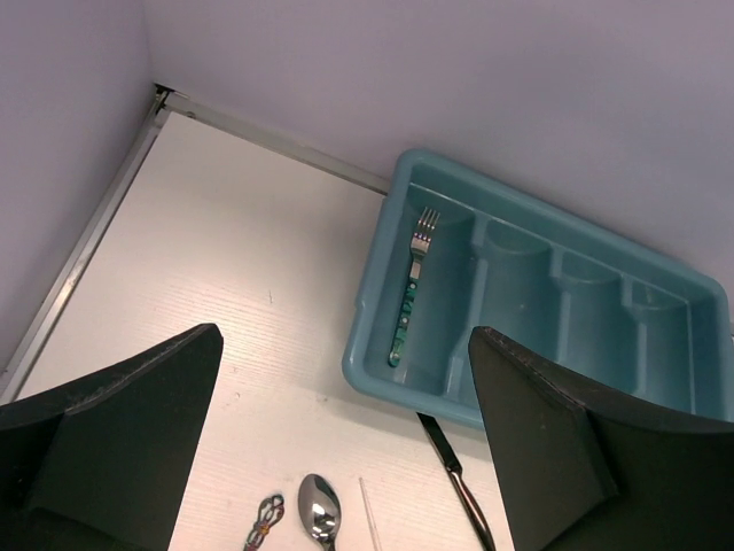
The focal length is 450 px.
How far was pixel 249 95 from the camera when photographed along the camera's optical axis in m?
0.55

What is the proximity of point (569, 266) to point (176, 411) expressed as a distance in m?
0.62

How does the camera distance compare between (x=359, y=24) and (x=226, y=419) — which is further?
(x=226, y=419)

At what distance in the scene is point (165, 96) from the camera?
575mm

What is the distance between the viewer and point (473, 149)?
545 millimetres

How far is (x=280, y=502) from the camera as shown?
458 millimetres

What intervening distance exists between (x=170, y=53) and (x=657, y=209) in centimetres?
62.3

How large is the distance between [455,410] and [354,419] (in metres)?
0.12

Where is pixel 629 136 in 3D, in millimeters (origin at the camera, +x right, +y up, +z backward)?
(283, 155, -471)

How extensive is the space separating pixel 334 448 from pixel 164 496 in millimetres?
405

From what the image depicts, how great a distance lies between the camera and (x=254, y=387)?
48.8 cm

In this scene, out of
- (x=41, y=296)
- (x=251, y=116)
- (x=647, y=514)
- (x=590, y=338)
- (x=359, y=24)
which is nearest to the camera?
(x=647, y=514)

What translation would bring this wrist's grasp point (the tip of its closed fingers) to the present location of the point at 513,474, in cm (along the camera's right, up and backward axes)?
(4.3, -3.1, 3.8)

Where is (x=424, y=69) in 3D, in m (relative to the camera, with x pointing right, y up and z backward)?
(0.064, 0.218, -0.457)

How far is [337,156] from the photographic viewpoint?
2.009 feet

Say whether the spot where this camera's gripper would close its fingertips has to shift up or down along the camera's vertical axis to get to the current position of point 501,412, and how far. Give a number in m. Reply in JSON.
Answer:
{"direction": "down", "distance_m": 0.018}

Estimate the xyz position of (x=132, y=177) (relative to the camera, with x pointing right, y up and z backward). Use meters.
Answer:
(-0.272, 0.124, -0.526)

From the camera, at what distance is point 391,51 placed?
0.45 m

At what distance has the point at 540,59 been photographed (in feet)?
1.37

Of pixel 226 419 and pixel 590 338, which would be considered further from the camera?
pixel 590 338

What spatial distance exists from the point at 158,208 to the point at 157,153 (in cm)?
7.5

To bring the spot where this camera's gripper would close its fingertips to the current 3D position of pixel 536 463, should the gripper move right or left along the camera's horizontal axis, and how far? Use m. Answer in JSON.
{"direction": "right", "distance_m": 0.043}

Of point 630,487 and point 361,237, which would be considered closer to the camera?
point 630,487

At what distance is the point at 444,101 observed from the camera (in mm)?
488

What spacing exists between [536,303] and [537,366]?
52.8cm

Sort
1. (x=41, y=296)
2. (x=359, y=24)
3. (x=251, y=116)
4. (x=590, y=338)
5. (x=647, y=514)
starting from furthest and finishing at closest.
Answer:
1. (x=590, y=338)
2. (x=251, y=116)
3. (x=41, y=296)
4. (x=359, y=24)
5. (x=647, y=514)

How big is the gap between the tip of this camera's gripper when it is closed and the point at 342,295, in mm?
404
